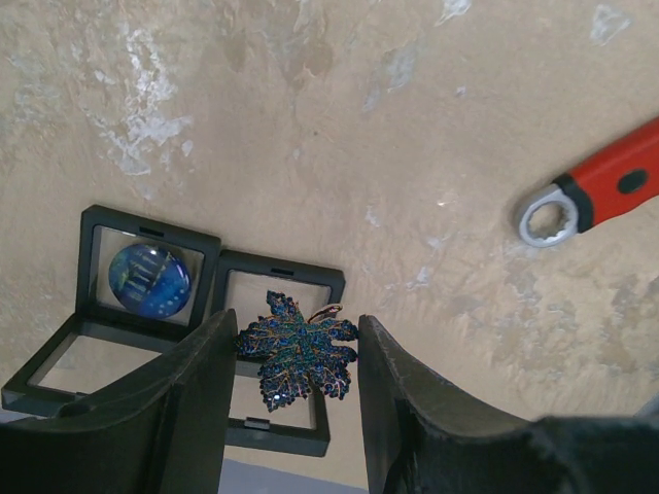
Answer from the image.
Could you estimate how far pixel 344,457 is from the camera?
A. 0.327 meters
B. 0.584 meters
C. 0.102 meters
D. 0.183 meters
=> A.
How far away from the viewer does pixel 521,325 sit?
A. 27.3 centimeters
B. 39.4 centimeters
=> A.
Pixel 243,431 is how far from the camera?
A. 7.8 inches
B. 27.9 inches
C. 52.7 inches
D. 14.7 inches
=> A.
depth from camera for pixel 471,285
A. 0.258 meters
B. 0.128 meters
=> A.
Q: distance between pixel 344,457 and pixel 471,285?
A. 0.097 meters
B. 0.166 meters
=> B.
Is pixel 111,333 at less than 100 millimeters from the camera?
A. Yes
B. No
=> B.
